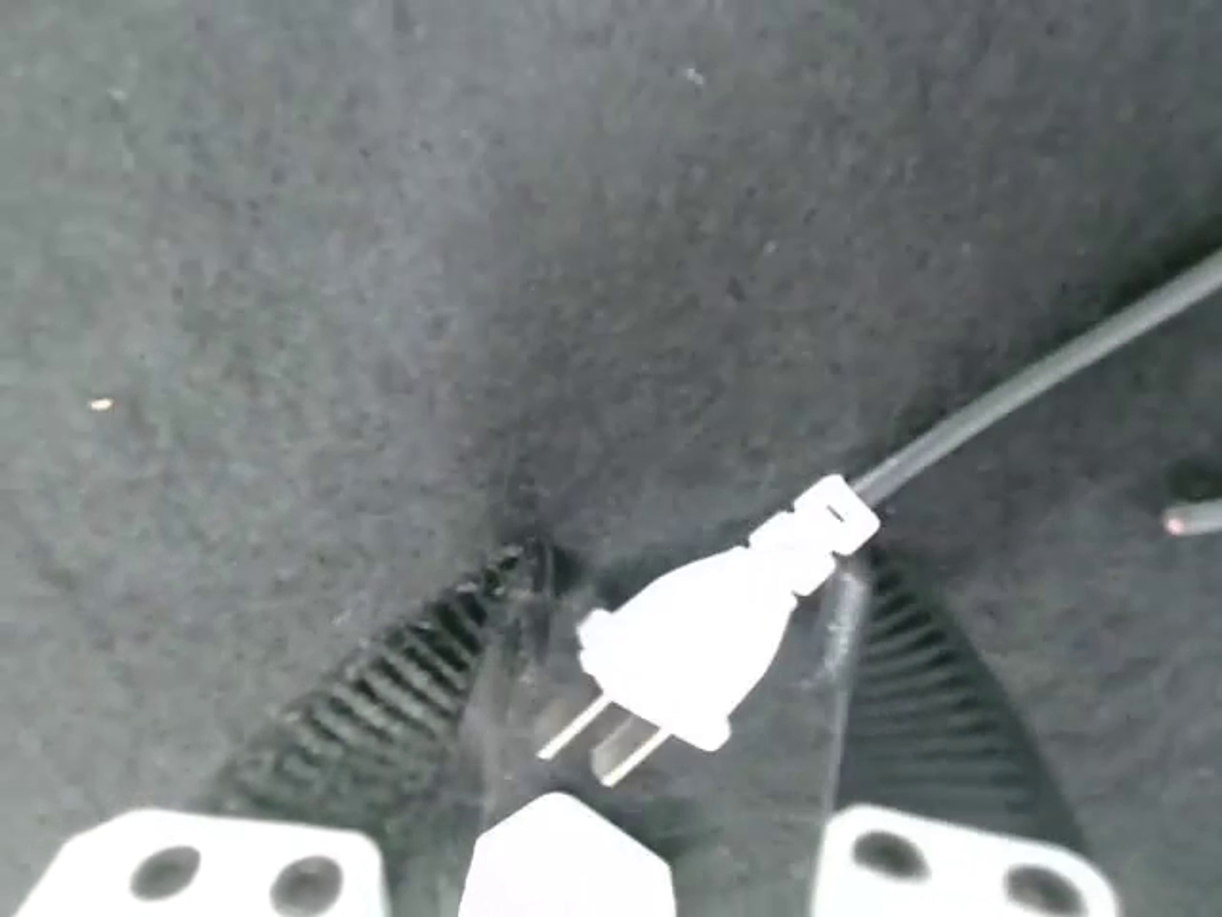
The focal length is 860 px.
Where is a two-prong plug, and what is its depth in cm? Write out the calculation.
Pixel: (690, 640)
Endpoints: (671, 572), (744, 699)
Size in pixels = sqrt((744 - 671)^2 + (699 - 572)^2) = 146 px
True size ≈ 2.2 cm
Depth = focal length * true size / size in pixels = 860 * 2.2 / 146 = 13.0 cm
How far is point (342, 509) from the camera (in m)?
0.122
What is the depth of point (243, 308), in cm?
10.7
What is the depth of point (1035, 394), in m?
0.111
